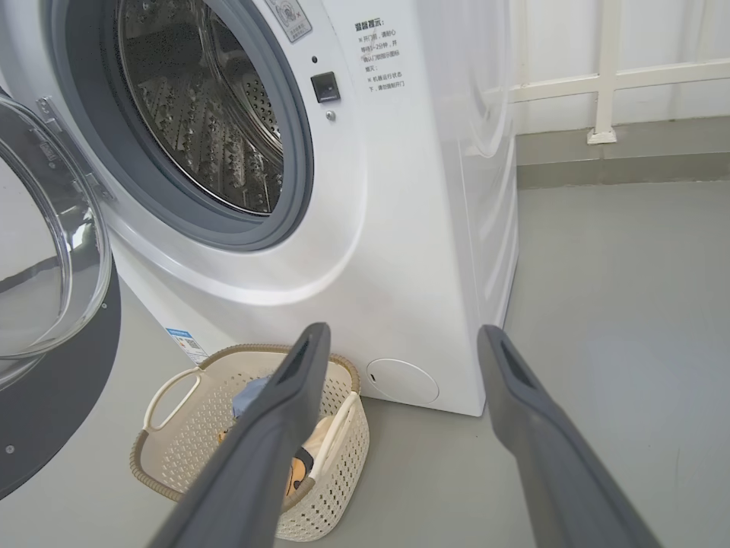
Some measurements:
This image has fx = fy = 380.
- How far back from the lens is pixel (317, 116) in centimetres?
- 33.5 cm
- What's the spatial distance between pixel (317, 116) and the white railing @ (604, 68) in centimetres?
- 88.7 cm
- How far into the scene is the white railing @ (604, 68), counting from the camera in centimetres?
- 86.0 cm
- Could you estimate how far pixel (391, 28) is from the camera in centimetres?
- 25.1 cm
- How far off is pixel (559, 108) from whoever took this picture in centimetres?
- 101.0 cm
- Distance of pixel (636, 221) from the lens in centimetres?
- 77.6 cm
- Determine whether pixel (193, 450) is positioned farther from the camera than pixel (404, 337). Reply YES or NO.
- YES
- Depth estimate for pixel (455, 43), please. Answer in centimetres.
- 29.8 cm
